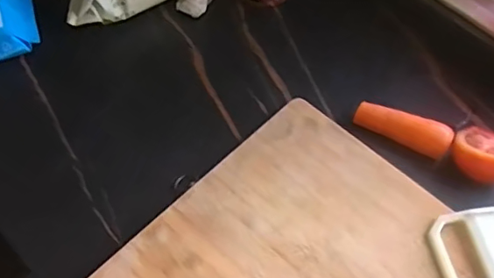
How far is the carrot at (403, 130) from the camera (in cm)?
63.5
